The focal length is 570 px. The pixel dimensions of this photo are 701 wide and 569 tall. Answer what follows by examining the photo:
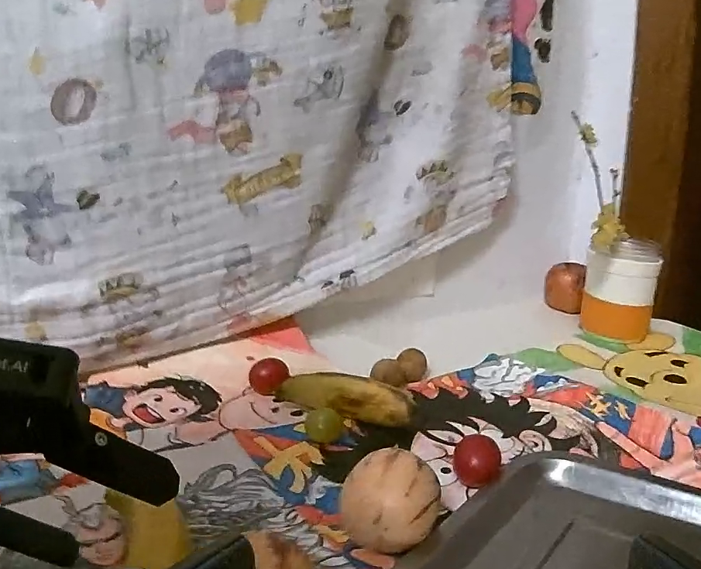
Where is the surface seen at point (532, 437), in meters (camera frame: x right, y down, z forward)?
(0.130, 0.108, 0.391)

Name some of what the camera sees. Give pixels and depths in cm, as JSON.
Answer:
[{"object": "brownish apple", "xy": [565, 286], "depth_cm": 65.4}, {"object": "banana", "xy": [149, 532], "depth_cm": 24.3}, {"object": "bare tray", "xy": [590, 532], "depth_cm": 28.0}, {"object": "orange-and-white cup", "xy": [621, 292], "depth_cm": 55.9}]

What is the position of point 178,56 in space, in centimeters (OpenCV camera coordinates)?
(-13.8, -18.2, 42.0)

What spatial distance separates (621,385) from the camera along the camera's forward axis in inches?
18.35

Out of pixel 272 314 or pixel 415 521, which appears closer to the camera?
pixel 415 521

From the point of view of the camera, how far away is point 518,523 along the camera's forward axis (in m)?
0.294

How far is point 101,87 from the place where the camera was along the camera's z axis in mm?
396

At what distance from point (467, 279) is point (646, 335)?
21.5 centimetres

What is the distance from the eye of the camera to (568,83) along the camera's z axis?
66.6cm

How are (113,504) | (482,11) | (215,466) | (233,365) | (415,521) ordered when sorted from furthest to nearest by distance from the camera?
(482,11) > (233,365) > (215,466) > (113,504) > (415,521)

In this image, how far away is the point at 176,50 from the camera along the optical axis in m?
0.417

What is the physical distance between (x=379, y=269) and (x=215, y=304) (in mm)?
162

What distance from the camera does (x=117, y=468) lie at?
18.7 cm

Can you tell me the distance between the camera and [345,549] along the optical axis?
0.279 m

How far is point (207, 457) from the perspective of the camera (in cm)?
35.5

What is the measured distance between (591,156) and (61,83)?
60.4 cm

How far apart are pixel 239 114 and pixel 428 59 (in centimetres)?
20.3

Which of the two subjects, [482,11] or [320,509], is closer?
[320,509]
